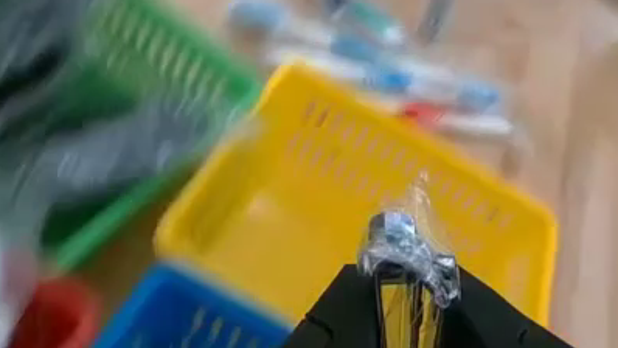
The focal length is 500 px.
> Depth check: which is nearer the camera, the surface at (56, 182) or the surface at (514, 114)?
the surface at (56, 182)
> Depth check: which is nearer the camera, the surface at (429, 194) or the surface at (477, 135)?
the surface at (429, 194)
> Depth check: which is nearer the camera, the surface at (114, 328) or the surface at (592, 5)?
the surface at (114, 328)
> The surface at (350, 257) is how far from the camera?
9.9 inches
